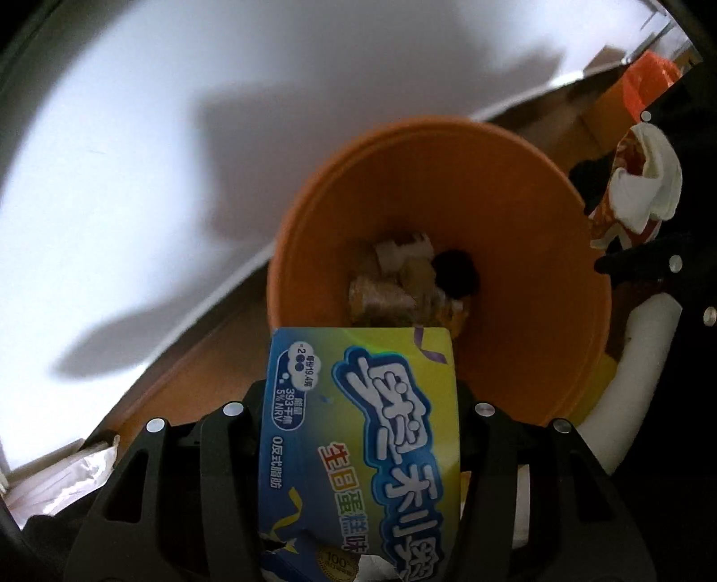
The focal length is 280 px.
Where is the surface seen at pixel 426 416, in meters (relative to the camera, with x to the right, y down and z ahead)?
(0.017, 0.032, 0.064)

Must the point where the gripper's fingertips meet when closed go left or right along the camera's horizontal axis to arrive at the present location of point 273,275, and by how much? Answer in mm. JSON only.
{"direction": "left", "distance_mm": 50}

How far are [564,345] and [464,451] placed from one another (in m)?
0.187

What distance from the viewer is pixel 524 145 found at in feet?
0.479

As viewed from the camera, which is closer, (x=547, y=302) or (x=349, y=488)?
(x=349, y=488)

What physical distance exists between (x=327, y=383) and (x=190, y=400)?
0.498 m

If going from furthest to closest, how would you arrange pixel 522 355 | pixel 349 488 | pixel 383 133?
pixel 522 355
pixel 383 133
pixel 349 488

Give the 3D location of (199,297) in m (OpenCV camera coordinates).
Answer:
(-0.211, 0.007, 0.319)

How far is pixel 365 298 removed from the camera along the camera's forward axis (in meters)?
0.361

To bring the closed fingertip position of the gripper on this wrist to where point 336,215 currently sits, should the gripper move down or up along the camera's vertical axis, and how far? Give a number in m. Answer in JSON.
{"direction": "up", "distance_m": 0.093}

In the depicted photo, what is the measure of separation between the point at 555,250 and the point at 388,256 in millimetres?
217

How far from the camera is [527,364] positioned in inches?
8.80

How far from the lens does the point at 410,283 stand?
1.198 ft

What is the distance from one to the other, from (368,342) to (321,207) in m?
0.121

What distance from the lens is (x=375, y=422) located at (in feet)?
0.207

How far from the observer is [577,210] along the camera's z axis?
15.1 cm

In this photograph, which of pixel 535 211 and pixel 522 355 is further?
pixel 522 355

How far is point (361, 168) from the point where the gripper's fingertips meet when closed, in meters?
0.125

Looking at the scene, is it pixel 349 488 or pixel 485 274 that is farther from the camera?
pixel 485 274

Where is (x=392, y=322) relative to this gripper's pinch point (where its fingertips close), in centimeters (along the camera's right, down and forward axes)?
(4.4, 0.7, 24.1)

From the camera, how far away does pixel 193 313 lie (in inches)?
13.19

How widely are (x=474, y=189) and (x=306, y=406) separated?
0.235 meters

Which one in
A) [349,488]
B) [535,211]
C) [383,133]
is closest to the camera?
[349,488]

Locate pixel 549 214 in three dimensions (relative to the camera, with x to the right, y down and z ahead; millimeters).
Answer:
(153, -63, 180)

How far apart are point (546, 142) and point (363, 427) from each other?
0.610m

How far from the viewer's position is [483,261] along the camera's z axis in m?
0.336

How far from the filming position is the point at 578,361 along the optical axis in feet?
0.526
